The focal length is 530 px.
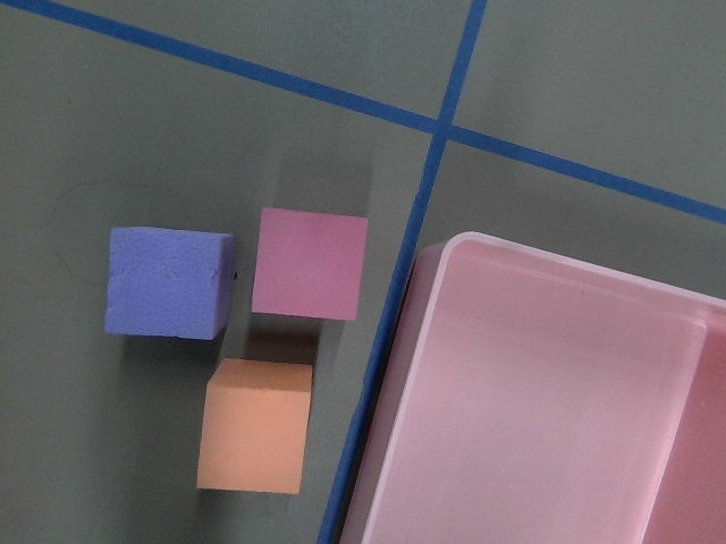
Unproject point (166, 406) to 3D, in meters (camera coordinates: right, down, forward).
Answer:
(-0.131, 0.091, 0.353)

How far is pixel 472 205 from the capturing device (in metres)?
0.364

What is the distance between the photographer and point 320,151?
0.350 m

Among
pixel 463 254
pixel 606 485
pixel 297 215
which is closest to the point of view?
pixel 297 215

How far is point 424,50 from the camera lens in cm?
35.1

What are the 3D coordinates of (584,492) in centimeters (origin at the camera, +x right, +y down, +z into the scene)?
(16.5, 16.3, 38.7)

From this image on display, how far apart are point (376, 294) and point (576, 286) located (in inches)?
5.64

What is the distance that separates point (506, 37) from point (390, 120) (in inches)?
3.83

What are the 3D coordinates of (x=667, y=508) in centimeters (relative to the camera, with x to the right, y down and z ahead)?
(22.5, 17.4, 38.5)

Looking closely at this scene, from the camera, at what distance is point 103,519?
1.161 ft

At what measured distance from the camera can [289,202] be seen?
0.351 metres

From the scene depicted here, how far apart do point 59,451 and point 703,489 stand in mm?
439

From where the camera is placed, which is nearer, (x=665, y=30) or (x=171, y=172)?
(x=171, y=172)

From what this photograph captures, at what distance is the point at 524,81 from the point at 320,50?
5.52 inches

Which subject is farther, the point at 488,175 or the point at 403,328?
the point at 488,175

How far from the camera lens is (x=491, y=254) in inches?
12.53

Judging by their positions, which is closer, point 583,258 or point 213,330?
point 213,330

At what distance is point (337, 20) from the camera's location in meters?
0.344

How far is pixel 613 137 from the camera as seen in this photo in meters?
0.370

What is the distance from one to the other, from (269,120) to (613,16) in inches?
9.75

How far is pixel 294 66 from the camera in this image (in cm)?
34.4

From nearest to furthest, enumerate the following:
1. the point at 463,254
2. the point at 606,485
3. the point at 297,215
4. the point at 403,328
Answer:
the point at 297,215 < the point at 403,328 < the point at 463,254 < the point at 606,485

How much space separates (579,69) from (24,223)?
0.383 m
